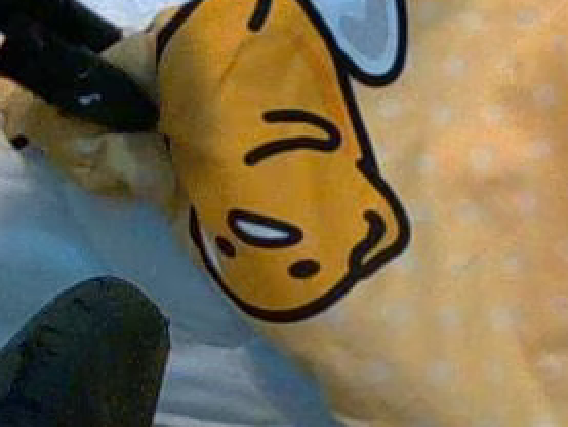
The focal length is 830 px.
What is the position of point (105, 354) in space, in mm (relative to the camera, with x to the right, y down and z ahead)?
(-19, 15, 89)

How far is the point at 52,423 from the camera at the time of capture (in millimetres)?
75

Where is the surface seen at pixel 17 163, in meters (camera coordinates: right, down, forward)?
(-0.125, -0.023, 0.408)

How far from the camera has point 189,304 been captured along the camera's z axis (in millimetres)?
396

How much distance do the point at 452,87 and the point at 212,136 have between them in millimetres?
119

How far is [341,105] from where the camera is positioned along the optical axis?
363mm

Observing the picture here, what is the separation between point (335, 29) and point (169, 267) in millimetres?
133

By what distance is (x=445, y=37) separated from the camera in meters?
0.39

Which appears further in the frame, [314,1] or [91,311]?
[314,1]

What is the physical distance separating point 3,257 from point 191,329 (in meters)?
0.09

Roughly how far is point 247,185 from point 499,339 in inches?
4.83

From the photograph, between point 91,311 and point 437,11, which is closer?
point 91,311

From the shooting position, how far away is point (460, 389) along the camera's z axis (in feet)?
1.08

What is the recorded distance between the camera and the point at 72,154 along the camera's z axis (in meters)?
0.36

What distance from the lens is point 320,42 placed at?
0.36m

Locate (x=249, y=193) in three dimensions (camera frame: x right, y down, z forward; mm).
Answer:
(-13, -8, 333)

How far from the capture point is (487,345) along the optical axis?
33.6 centimetres

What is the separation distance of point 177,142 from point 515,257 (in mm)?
151

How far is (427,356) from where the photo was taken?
332 mm

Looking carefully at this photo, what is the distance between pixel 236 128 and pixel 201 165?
0.067 feet
